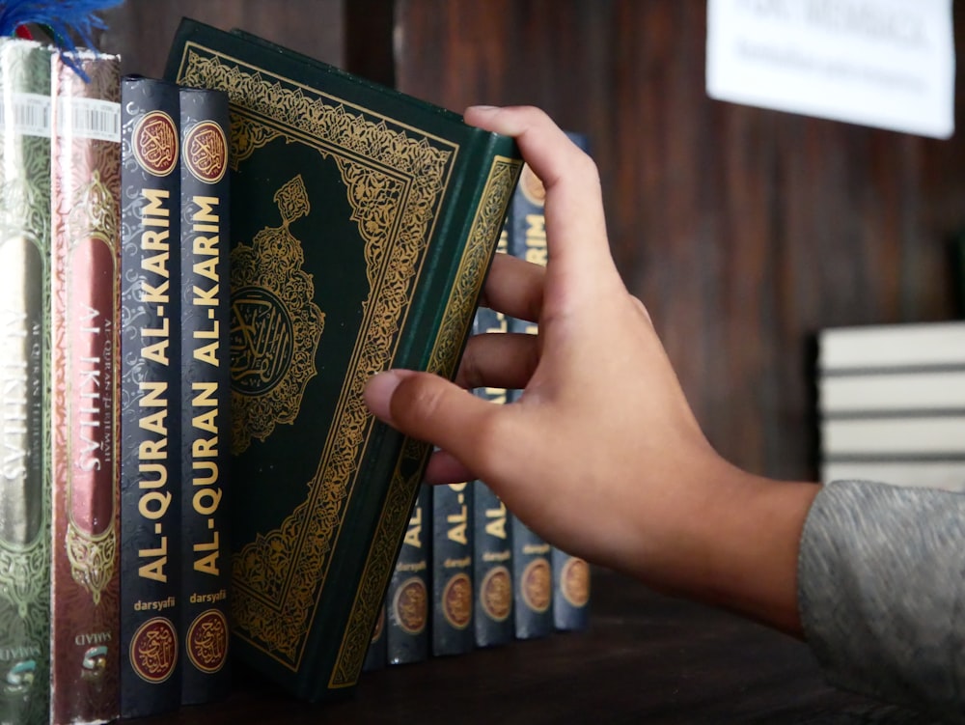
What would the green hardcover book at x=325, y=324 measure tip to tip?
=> 8.3 in
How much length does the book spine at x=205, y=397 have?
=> 8.2 in
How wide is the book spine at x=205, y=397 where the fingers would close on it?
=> 0.6 in
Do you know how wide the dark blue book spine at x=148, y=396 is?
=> 0.7 in
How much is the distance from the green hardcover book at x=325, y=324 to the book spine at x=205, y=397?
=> 1.9 in
